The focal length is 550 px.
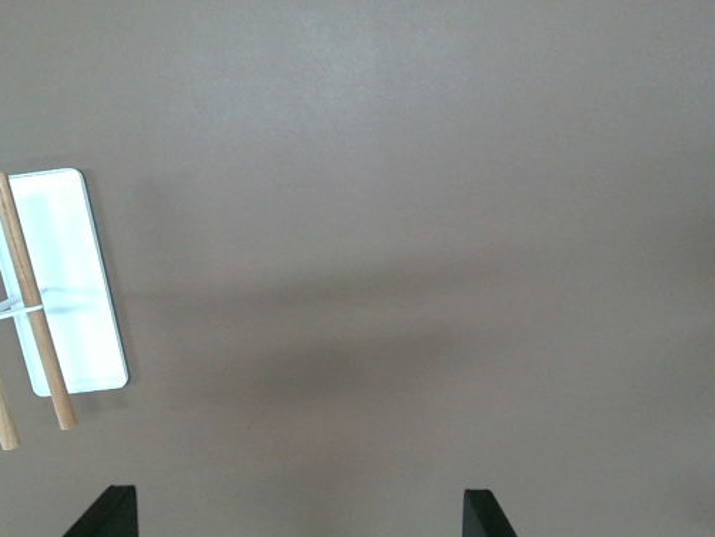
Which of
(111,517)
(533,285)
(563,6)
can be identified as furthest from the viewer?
(533,285)

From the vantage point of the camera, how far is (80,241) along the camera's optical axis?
55.6 cm

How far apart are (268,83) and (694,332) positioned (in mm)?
525

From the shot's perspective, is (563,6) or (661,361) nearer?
(563,6)

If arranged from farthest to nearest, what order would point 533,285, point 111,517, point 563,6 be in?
point 533,285 → point 563,6 → point 111,517

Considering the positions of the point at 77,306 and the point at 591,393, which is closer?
the point at 77,306

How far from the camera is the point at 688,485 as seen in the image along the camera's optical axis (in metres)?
0.654

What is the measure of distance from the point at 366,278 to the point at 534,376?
220 millimetres

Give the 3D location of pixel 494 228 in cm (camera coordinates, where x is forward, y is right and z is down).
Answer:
(57.9, 14.2, -4.1)

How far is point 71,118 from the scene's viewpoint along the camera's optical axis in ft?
1.764

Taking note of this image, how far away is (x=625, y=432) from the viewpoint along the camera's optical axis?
2.085 ft

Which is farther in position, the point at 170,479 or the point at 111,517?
the point at 170,479

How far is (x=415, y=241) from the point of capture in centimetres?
57.9

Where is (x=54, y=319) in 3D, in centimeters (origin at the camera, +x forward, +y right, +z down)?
(57.2, -32.2, 5.5)

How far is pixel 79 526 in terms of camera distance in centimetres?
12.2

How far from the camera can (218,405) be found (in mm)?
608

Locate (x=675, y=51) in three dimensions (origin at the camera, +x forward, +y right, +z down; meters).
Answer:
(0.550, 0.307, -0.209)

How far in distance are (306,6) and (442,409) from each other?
0.441 metres

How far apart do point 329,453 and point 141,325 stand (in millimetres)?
255

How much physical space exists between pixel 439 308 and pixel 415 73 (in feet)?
0.786

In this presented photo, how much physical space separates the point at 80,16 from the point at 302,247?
304 mm

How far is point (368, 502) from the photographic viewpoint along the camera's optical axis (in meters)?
0.643

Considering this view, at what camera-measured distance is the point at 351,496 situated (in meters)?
0.640
